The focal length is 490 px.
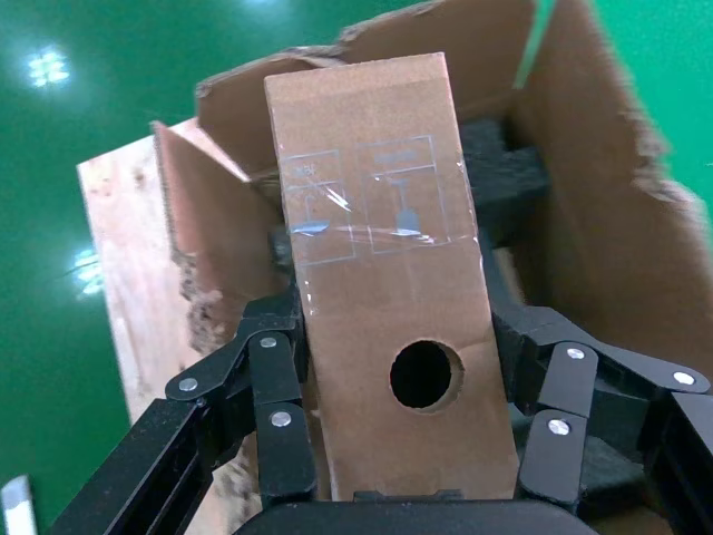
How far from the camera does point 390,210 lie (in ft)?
0.460

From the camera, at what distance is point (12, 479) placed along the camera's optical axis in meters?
0.516

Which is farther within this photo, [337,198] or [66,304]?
[66,304]

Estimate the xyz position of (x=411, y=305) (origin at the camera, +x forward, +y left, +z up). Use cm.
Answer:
(13.9, -1.6, -1.1)

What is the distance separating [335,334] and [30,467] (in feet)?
1.819

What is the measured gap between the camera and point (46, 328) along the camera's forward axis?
0.534 metres

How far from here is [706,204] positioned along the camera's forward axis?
46.7 cm

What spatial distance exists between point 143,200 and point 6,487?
345mm

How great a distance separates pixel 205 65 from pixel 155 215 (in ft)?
0.591

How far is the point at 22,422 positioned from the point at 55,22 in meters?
0.471

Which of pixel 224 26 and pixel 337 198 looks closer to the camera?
pixel 337 198

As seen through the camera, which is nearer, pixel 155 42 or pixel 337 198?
pixel 337 198

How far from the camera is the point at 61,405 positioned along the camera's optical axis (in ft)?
1.712

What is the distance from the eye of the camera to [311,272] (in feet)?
0.455

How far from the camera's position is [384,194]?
14.1 cm

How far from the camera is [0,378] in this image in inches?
21.02

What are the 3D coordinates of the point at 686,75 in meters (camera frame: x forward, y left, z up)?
(0.484, -0.328, 0.191)

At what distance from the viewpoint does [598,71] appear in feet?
0.992

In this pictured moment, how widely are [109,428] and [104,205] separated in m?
0.246

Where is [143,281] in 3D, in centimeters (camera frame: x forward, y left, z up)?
(52.3, 23.3, -1.5)

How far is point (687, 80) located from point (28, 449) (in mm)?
791
